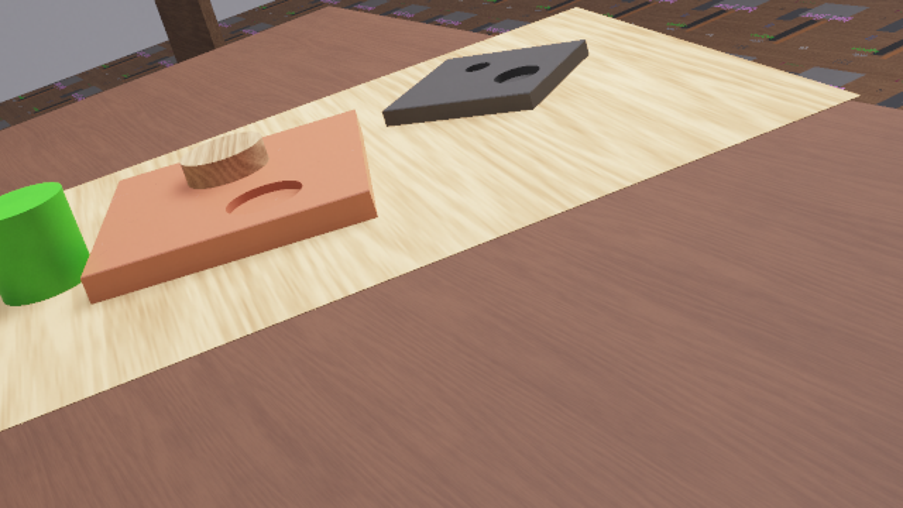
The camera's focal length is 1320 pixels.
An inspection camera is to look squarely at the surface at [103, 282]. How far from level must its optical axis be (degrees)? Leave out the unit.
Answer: 0
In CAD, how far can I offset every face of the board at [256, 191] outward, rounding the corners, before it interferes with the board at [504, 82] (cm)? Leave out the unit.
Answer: 1.3
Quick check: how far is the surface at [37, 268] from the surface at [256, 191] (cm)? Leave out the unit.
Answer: 10.0
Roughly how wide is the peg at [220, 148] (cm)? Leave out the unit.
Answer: 4.0
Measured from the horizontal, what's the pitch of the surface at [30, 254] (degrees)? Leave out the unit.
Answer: 90
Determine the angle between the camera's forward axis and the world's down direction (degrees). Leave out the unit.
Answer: 68
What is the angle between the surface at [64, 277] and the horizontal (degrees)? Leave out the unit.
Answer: 90
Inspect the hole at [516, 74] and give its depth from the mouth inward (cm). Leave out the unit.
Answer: 0.5
